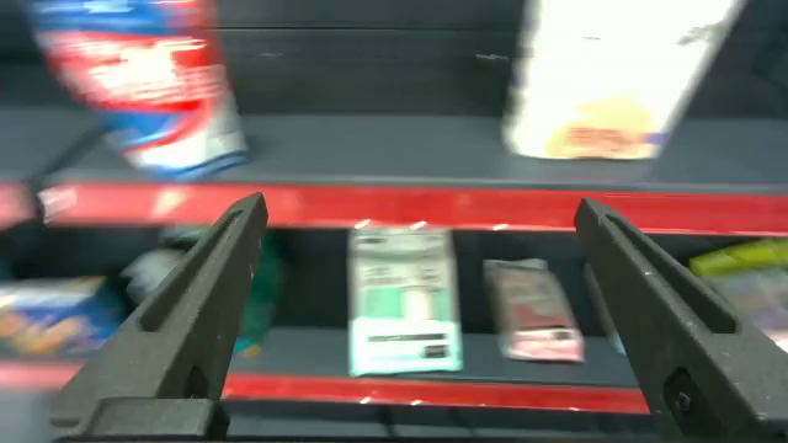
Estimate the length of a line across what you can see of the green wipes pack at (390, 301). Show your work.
Physical span ≈ 18.1 cm
Edges: (352, 302), (456, 300)
Span in the image = sqrt((456 - 352)^2 + (302 - 300)^2) = 104 px
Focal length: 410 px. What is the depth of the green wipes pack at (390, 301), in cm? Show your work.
Depth = focal length * physical span / span in the image = 410 * 18.1 / 104 = 71.4 cm
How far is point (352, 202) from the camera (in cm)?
41.5
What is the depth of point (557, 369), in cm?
68.0
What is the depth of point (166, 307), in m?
0.086
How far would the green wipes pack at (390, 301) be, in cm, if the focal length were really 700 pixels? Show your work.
Depth = focal length * physical span / span in the image = 700 * 18.1 / 104 = 121.8 cm
